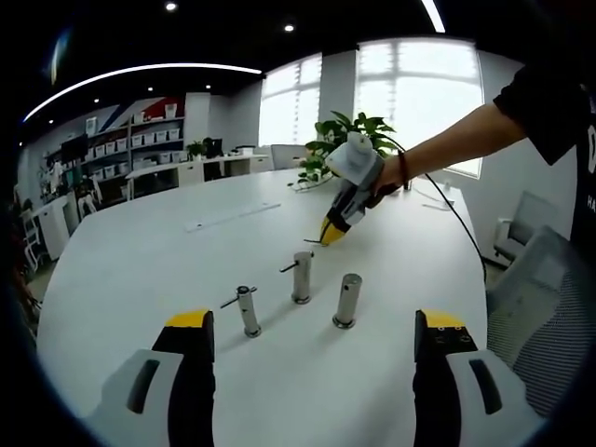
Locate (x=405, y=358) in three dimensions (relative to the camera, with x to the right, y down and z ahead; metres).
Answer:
(0.101, 0.139, 0.157)

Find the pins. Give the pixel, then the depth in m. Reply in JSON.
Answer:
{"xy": [301, 277], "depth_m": 0.224}

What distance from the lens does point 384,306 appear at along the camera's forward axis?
23.3cm

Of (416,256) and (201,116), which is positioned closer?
(416,256)

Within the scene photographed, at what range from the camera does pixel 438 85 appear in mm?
1576

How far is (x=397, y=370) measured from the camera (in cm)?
14.4

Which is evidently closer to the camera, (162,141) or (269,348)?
(269,348)

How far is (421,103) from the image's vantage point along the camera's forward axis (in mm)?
1828

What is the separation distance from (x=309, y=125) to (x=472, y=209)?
2930 millimetres

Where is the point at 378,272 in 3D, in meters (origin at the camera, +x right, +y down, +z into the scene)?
(0.113, 0.075, 0.306)

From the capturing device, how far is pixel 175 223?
1.453 ft

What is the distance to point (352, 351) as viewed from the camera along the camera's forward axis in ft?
0.565

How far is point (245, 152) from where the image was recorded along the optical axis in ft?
12.245

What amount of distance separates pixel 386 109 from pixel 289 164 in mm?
1627

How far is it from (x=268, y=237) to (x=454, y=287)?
37.2cm

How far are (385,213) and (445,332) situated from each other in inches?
21.67

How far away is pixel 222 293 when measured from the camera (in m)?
0.240

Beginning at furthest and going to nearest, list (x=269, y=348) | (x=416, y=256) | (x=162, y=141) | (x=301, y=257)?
(x=162, y=141) → (x=416, y=256) → (x=301, y=257) → (x=269, y=348)
